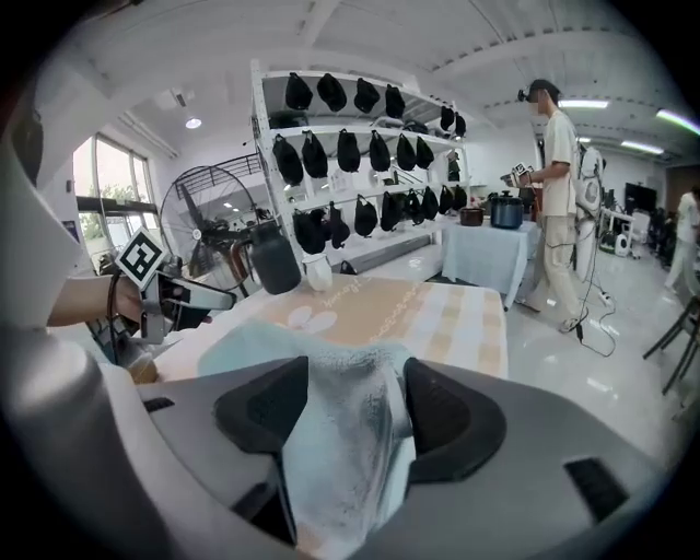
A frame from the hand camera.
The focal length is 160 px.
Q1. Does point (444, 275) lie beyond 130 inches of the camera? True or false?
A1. false

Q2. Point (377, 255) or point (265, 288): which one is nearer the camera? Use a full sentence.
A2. Point (377, 255) and point (265, 288) differ in depth, and the closer of them is point (265, 288).

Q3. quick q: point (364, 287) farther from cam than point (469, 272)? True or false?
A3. false

